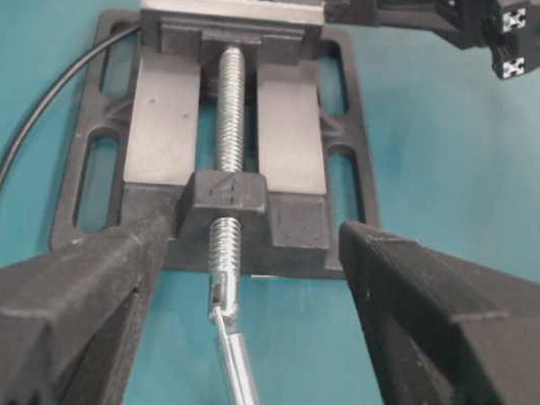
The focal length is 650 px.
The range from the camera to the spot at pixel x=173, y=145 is 32.7 centimetres.
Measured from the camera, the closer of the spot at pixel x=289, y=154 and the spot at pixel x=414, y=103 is the spot at pixel x=289, y=154.
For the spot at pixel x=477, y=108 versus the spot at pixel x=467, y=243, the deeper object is the spot at pixel x=477, y=108.
